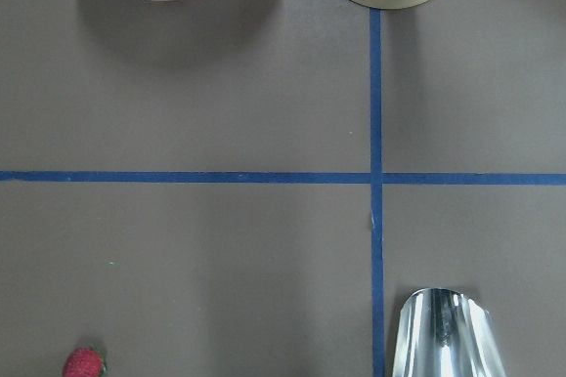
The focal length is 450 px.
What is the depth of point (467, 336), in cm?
36.4
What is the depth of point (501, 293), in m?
0.382
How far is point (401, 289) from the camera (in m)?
0.389
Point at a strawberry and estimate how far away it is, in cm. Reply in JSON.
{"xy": [85, 364], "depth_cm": 38.4}
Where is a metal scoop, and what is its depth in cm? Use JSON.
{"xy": [447, 339], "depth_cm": 36.4}
